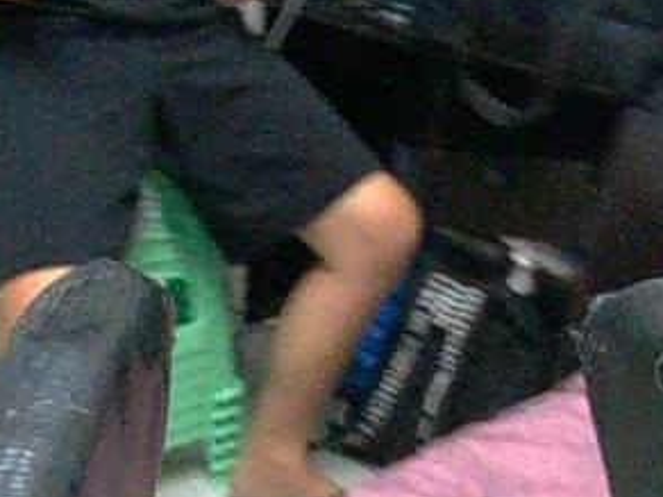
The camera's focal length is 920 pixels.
farther item, the spot at pixel (19, 491) vs the spot at pixel (284, 466):
The spot at pixel (284, 466).
the spot at pixel (366, 178) observed depth:
111.1 centimetres.
sensor-to-spot at pixel (298, 162) distance:
109.2 centimetres.
the spot at pixel (253, 484) vs the spot at pixel (598, 7) nearer camera:
The spot at pixel (598, 7).
true distance the spot at pixel (284, 466) to the spot at pixel (298, 162):
42.0 centimetres.
